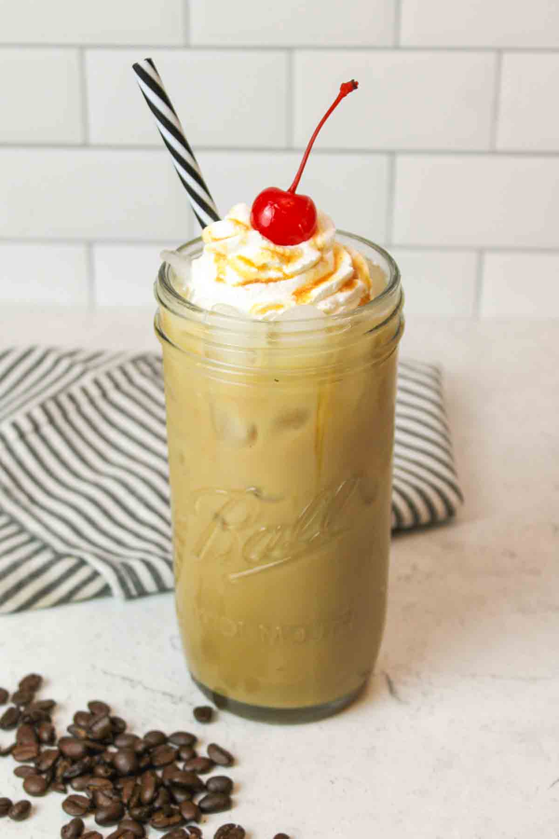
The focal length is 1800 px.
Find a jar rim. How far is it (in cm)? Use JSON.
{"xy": [256, 324], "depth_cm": 63.9}
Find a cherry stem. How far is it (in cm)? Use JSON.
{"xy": [333, 106], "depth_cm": 65.4}
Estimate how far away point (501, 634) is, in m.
0.766
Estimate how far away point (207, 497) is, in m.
0.684
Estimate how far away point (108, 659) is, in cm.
75.3
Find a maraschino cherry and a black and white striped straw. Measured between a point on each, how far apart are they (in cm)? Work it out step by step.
Maraschino cherry: at (291, 205), depth ≈ 65.0 cm
Black and white striped straw: at (176, 142), depth ≈ 67.7 cm
Gap across the image ≈ 5.1 cm
Depth gap = 67.7 − 65.0 = 2.7 cm
Distance = √(gap across the image² + depth gap²) = √(5.1² + 2.7²) = 5.8 cm
